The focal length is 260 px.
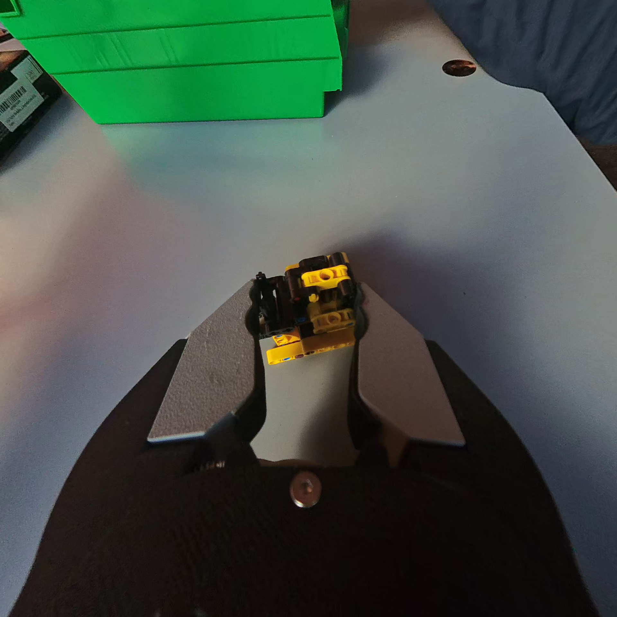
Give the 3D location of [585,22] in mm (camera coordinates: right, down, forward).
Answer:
(246, -254, 230)

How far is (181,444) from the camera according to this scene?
0.06 m

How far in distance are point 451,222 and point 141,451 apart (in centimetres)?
22.8

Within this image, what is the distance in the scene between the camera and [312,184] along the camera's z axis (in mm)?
232

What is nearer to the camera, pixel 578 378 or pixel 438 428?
pixel 438 428

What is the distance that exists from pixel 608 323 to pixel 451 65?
1.031ft

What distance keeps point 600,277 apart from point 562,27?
251 millimetres

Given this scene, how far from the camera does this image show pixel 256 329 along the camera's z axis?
11.3 centimetres

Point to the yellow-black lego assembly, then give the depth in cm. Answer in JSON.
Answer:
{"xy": [310, 308], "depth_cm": 13.2}

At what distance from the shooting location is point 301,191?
230 mm

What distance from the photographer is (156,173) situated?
0.26 meters

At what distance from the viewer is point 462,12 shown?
0.28 m

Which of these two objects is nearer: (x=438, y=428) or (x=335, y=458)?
(x=438, y=428)

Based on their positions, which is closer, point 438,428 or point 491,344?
point 438,428

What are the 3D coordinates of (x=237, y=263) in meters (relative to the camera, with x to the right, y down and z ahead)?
(-0.055, -0.035, 0.202)

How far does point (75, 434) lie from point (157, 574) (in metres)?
0.17

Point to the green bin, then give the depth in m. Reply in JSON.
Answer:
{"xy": [200, 63], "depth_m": 0.233}

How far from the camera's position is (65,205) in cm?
24.8

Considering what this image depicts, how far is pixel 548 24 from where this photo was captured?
243 mm
